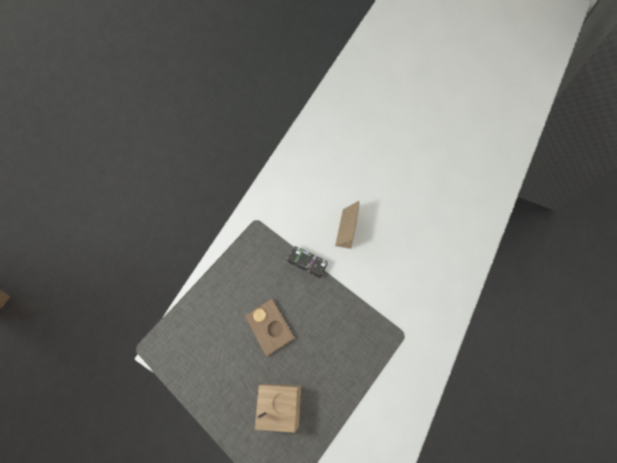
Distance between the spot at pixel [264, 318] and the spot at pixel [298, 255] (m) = 0.148
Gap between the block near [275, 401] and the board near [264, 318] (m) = 0.049
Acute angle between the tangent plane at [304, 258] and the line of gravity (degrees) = 90
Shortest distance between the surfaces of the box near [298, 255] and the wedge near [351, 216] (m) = 0.044
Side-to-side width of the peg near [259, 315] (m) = 0.024
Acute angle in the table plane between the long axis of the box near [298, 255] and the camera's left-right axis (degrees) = 28
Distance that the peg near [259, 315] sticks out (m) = 0.008
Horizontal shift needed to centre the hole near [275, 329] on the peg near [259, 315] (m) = 0.042
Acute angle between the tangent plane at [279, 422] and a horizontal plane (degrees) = 0
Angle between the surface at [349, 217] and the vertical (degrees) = 32
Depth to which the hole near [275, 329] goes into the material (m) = 0.013
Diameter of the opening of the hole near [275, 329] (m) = 0.032
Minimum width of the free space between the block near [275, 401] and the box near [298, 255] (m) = 0.212
